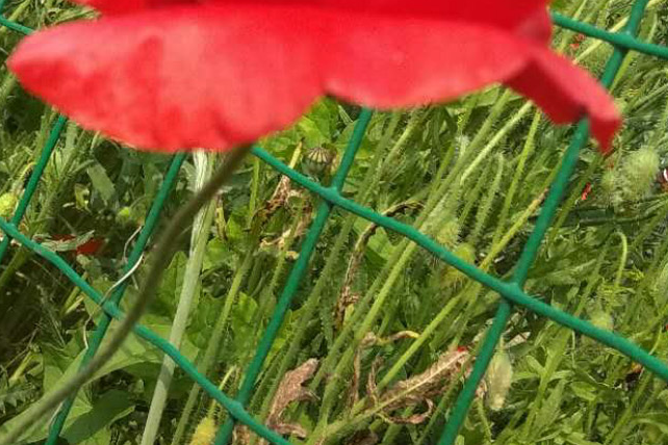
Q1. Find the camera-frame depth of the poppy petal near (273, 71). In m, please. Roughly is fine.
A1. 0.20 meters

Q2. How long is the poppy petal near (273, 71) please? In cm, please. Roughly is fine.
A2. 6 centimeters

